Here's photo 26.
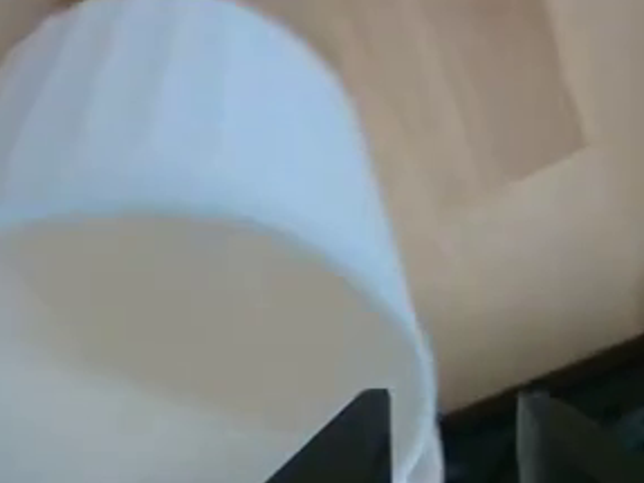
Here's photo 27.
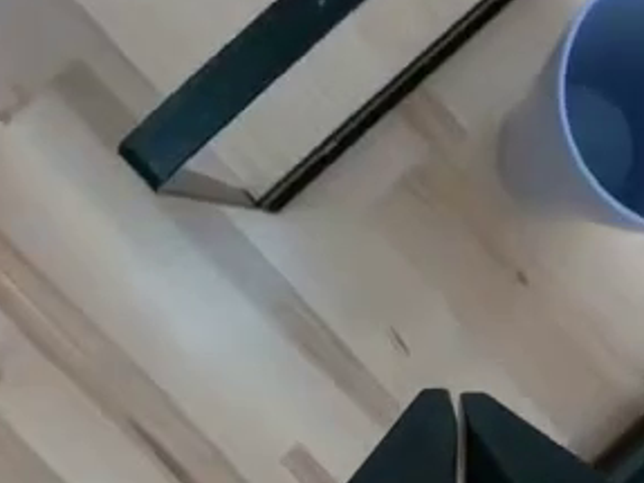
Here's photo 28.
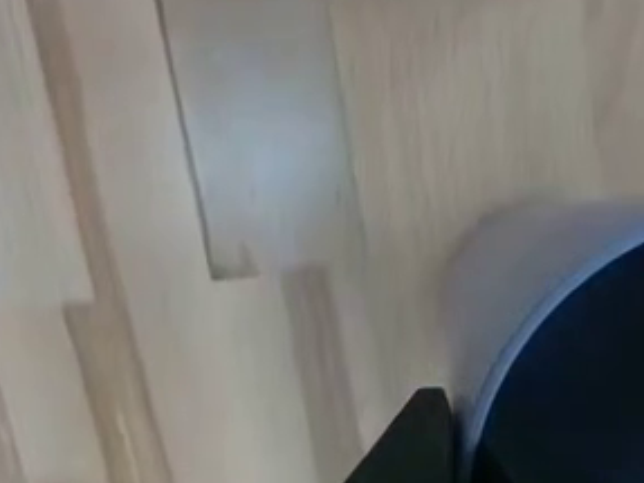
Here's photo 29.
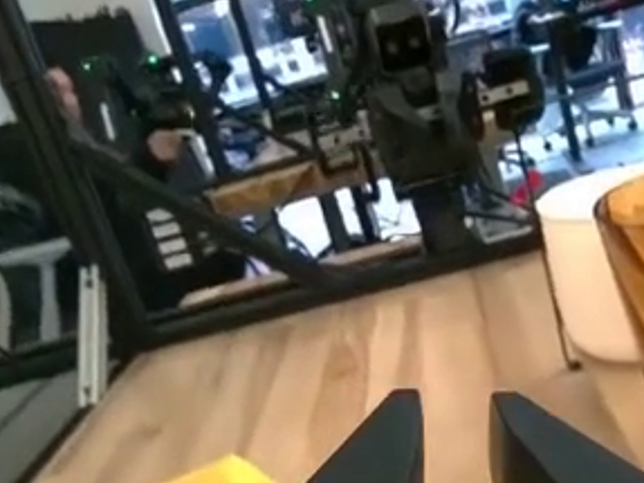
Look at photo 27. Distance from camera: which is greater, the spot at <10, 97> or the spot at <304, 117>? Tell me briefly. The spot at <10, 97>, I'd say.
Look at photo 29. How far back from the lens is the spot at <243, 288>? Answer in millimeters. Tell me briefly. About 870 mm.
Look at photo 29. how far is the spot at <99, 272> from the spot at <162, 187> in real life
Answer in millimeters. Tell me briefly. ~114 mm
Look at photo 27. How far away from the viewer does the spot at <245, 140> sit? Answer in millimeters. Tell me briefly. Roughly 278 mm from the viewpoint.
